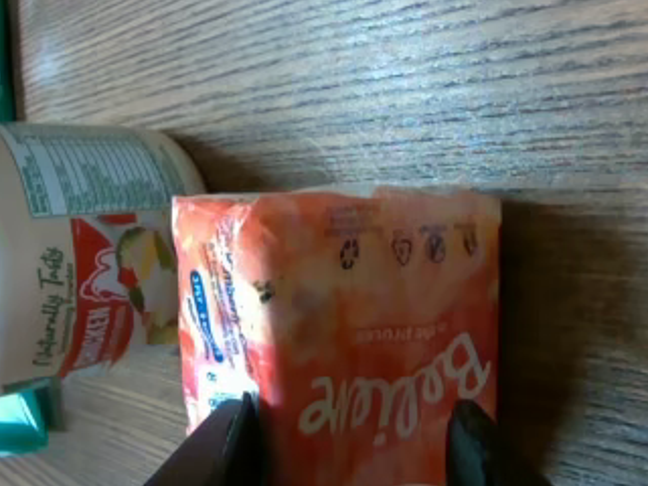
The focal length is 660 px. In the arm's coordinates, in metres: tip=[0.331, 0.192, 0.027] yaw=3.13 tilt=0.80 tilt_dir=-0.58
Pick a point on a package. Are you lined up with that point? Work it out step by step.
Package: pixel (341, 282)
Where the gripper would land if it went straight down: (348, 429)
Gap right in the image ≈ 0.003 m
Gap up in the image ≈ 0.023 m
Image right, in the arm's axes = (cos(yaw), sin(yaw)) = (cos(3.13), sin(3.13)) = (-1.000, 0.012)
Image up, in the arm's axes = (-sin(yaw), cos(yaw)) = (-0.012, -1.000)
Move = gap right × image right + gap up × image up = 0.003 × (-1.000, 0.012) + 0.023 × (-0.012, -1.000) = (-0.003, -0.023) m
New position = tip + move = (0.331, 0.192) + (-0.003, -0.023) = (0.328, 0.169) m
Length of the move = √((-0.003)² + (-0.023)²) = 0.023 m
Lined up (within 0.02 m)? 0.023 ≥ 0.02, so no
